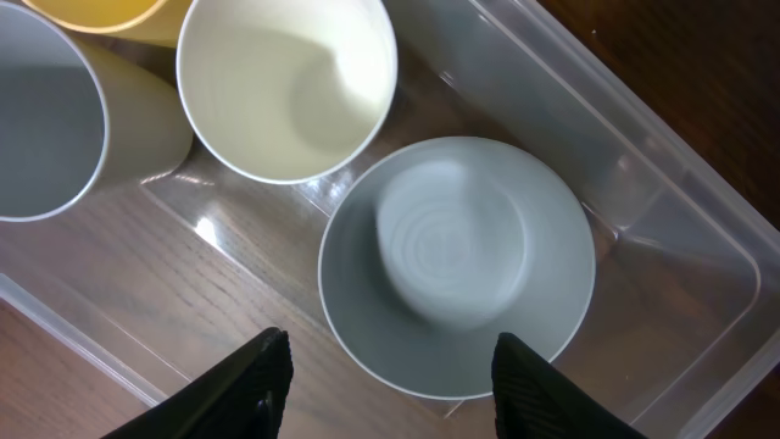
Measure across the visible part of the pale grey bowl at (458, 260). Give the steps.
Actual span ~ 11.5 cm
Edges: (334, 331), (576, 200)
Apparent span = sqrt((576 - 334)**2 + (331 - 200)**2) = 275 px
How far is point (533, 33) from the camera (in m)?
0.208
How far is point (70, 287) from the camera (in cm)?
24.2
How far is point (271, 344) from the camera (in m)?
0.083
